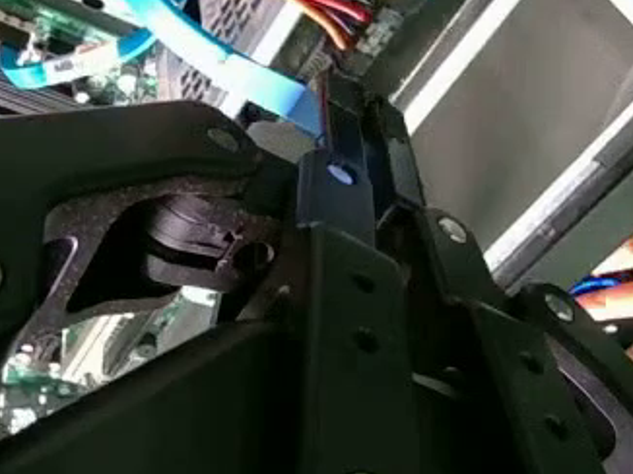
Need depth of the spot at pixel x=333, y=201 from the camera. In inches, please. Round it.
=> 4 in.
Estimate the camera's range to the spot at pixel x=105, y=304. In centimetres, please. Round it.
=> 10 cm.
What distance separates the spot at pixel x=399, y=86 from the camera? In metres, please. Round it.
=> 0.18 m.
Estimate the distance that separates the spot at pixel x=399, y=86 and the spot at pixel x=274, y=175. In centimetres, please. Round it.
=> 7 cm.
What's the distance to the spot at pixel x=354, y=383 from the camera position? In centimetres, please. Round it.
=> 8 cm.
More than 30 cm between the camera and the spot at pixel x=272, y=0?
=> No.
